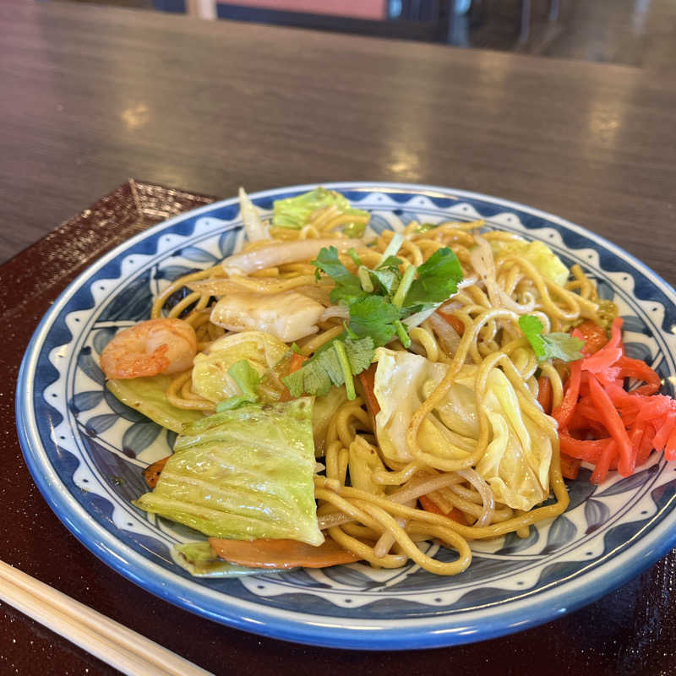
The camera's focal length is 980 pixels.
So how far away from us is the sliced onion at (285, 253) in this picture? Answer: about 0.399 meters
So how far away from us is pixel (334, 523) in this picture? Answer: about 0.318 meters
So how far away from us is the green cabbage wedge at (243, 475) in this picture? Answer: about 0.311 meters
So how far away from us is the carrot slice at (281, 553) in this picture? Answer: about 0.299 meters
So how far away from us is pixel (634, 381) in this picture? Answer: about 0.360 meters
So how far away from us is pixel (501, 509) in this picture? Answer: about 0.330 meters
